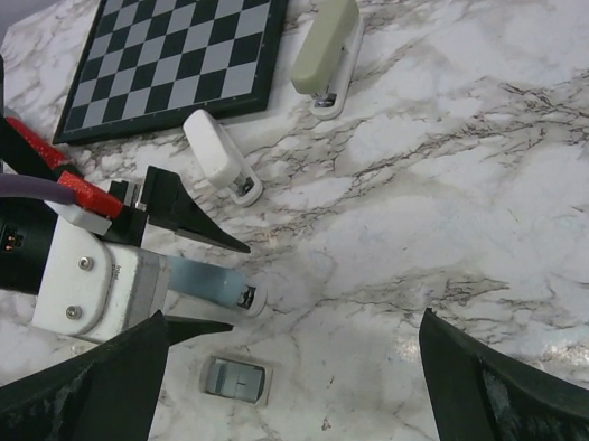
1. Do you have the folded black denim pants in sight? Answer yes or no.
No.
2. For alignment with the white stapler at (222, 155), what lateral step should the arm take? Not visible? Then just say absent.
0.065 metres left.
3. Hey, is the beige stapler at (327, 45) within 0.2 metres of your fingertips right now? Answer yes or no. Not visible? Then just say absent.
No.
